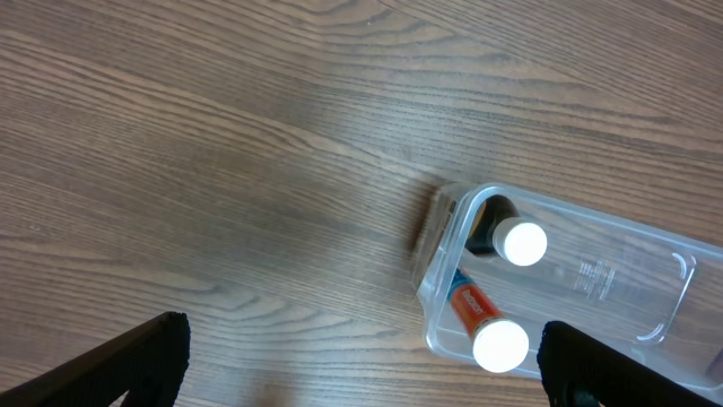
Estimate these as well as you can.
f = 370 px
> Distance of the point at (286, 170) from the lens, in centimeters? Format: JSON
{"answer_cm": 33.0}
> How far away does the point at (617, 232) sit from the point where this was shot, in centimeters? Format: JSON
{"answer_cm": 37.6}
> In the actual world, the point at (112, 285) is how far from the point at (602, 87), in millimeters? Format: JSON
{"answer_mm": 495}
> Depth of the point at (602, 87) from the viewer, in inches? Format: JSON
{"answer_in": 13.7}
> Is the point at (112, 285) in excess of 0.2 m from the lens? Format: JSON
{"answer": true}
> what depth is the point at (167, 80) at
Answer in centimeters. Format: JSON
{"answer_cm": 30.8}
